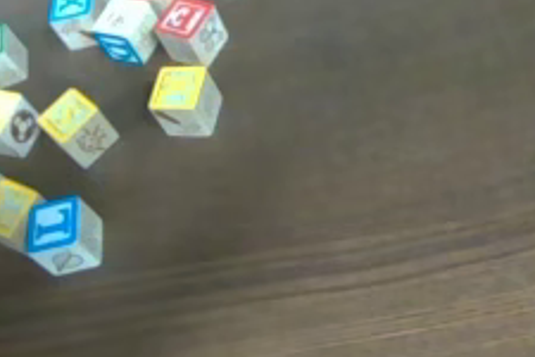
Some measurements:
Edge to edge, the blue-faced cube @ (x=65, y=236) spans 38 millimeters.
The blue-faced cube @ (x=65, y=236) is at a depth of 415 millimeters.
